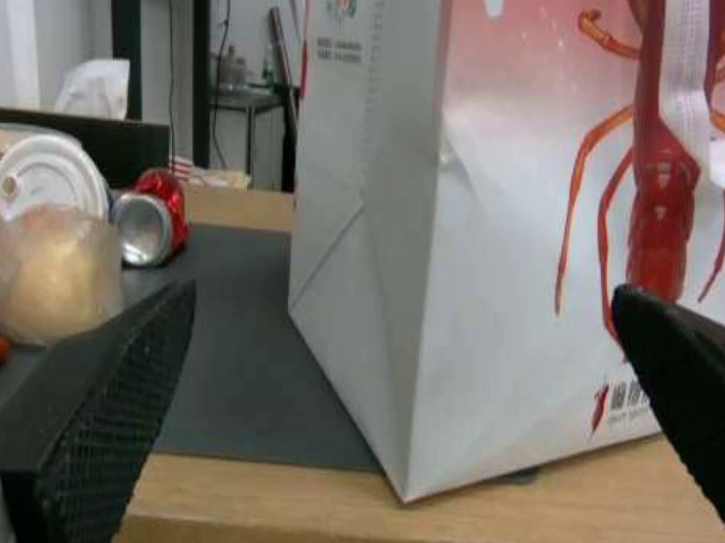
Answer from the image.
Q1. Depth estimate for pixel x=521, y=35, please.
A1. 7.4 in

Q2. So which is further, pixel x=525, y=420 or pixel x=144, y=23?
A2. pixel x=144, y=23

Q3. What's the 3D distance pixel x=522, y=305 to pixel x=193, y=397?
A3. 7.0 in

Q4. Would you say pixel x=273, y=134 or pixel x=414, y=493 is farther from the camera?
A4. pixel x=273, y=134

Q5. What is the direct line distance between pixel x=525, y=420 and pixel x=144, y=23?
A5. 41.9 in

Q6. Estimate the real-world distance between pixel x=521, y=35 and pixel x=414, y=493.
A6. 5.7 in

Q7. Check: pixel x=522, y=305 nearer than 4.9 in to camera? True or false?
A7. false

